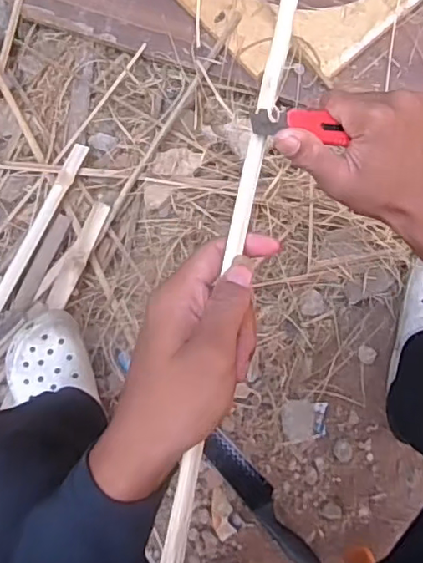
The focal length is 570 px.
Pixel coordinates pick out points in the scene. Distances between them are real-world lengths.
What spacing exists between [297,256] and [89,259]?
0.309 metres

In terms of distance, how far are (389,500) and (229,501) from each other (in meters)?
0.226

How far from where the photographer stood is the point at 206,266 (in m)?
0.325

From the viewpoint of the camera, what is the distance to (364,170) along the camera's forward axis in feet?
1.138

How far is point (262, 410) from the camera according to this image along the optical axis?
2.772 ft

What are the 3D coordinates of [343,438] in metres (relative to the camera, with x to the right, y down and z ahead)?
(0.194, 0.219, 0.853)

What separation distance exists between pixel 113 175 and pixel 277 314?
1.052ft

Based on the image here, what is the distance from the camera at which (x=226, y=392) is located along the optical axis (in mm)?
302

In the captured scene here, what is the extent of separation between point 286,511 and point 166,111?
0.605m

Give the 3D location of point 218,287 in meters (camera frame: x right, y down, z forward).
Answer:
(0.005, 0.001, 0.325)

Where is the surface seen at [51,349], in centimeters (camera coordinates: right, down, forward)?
(-20.3, 8.0, 77.1)

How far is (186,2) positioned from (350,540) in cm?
82.6

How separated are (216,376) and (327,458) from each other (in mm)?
609

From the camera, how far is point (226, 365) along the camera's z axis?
0.977 ft

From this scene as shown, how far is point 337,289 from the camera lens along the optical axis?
0.854 m

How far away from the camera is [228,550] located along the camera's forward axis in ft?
2.745

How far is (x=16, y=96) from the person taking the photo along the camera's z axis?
0.878 m

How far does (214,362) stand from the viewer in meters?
0.295
